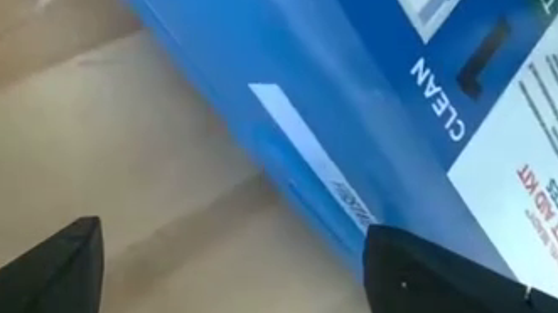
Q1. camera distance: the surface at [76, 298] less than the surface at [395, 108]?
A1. Yes.

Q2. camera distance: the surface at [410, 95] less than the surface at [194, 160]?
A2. Yes.

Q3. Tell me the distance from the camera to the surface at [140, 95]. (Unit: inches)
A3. 5

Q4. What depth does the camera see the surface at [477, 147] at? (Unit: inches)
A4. 5

